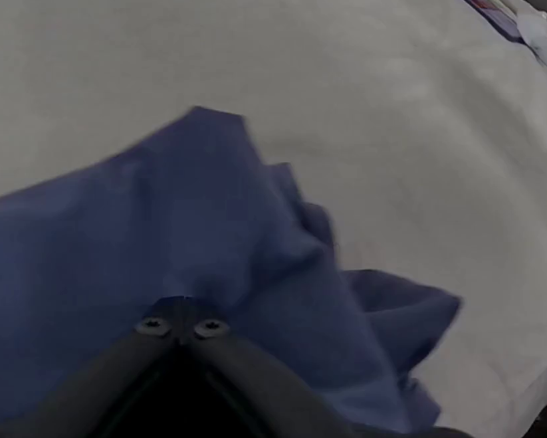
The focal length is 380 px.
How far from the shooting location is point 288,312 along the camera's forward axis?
5.23 inches

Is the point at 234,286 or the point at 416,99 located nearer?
the point at 234,286

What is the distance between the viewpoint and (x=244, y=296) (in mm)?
133

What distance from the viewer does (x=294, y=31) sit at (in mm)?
306

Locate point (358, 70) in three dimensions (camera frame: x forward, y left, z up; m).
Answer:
(0.294, -0.075, 0.119)

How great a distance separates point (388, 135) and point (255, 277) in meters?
0.163

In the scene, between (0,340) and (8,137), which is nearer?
(0,340)

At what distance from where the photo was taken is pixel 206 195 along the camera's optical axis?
0.449ft

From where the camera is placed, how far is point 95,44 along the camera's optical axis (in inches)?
8.99

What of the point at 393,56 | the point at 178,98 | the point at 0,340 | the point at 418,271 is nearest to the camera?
the point at 0,340

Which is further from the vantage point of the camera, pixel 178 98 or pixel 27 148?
pixel 178 98

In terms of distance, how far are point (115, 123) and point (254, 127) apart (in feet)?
0.272

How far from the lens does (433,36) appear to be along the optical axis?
381 millimetres

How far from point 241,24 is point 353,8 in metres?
0.156

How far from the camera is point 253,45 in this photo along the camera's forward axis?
0.903 ft

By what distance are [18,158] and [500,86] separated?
1.448ft

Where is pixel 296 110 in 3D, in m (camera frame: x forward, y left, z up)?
(0.241, -0.016, 0.070)

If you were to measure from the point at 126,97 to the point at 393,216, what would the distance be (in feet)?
0.567

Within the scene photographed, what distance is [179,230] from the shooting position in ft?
0.427

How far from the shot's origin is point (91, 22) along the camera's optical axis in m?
0.243

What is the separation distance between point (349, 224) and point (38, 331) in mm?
153

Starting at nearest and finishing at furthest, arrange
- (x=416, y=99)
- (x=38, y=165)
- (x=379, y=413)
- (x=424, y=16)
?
(x=379, y=413) → (x=38, y=165) → (x=416, y=99) → (x=424, y=16)

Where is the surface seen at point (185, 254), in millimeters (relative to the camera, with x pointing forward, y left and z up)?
(128, 30, -13)
